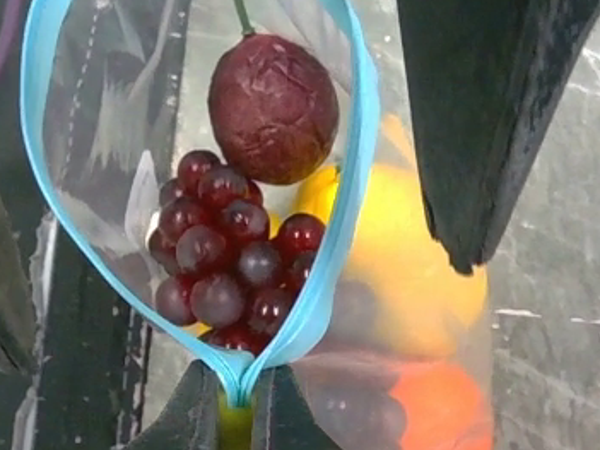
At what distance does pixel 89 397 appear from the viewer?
42.3 centimetres

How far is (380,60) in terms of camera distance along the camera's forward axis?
1.430 feet

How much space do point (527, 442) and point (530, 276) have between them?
0.092m

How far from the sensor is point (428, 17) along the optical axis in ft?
0.352

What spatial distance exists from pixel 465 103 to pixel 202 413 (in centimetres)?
5.8

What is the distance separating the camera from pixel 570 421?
40.5 centimetres

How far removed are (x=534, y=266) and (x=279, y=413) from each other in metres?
0.336

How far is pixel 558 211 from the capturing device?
42.0 centimetres

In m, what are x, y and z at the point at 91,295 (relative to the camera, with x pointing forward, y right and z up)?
(0.430, -0.122, -0.041)

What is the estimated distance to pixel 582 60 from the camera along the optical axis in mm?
429

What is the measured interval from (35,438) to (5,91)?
207 mm

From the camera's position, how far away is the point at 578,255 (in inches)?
16.37

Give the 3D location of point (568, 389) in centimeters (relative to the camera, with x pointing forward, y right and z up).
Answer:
(40.7, 14.8, -9.1)

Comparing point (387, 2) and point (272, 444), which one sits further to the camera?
point (387, 2)

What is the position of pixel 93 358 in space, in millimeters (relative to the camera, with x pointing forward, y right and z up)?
(425, -121, -78)

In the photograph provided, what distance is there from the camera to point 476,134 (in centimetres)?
10.0

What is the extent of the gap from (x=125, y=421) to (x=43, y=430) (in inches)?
1.93

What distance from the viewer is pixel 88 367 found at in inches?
16.72

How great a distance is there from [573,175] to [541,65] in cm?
35.6
